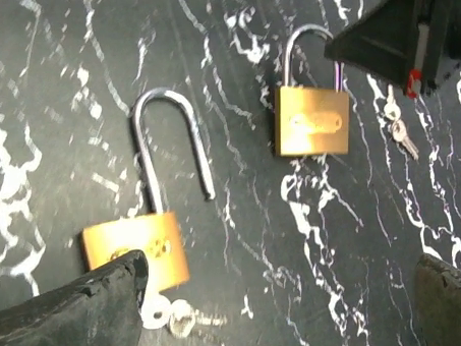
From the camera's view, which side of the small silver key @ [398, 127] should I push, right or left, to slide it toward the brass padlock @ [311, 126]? Right.
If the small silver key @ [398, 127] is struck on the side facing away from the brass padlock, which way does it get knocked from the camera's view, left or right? Left.
